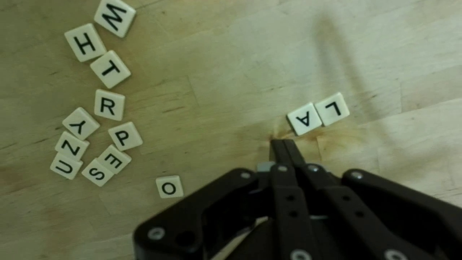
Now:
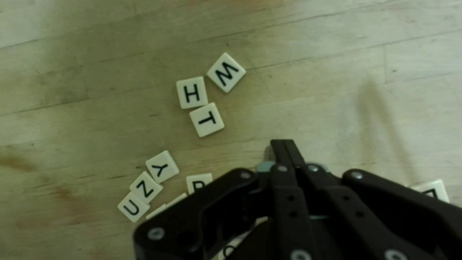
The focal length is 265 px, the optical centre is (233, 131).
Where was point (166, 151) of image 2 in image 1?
[79, 108]
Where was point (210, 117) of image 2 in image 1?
[113, 67]
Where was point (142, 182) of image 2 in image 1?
[65, 141]
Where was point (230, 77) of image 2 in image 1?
[120, 20]
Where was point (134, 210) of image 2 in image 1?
[67, 168]
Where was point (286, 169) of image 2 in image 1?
on the gripper
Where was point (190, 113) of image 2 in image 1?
[91, 65]
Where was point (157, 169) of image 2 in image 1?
[76, 127]
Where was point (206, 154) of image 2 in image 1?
[121, 104]
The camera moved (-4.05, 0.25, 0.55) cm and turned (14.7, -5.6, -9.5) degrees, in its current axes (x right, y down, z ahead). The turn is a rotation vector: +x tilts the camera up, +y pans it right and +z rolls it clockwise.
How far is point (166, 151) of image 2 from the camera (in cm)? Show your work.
In image 1: (79, 108)
Lens distortion: small
Corrected for the turn = (79, 108) rotated by (-14.7, 5.6, 9.5) degrees = (112, 154)
Parallax in x = 112 − 166 = -54 px
Pixels from centre = 112 − 233 = -121 px
Depth = (focal length × move right − pixels from centre × move ahead) / parallax = (265 × (-4.05) − (-121) × 0.55) / (-54) = (-1073.25 − (-66.55)) / (-54) = -1006.7 / (-54) = 18.6 cm
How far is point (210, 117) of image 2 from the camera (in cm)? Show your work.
In image 1: (113, 67)
Lens distortion: small
Corrected for the turn = (113, 67) rotated by (-14.7, 5.6, 9.5) degrees = (152, 122)
Parallax in x = 152 − 210 = -58 px
Pixels from centre = 152 − 233 = -81 px
Depth = (focal length × move right − pixels from centre × move ahead) / parallax = (265 × (-4.05) − (-81) × 0.55) / (-58) = (-1073.25 − (-44.55)) / (-58) = -1028.7 / (-58) = 17.7 cm
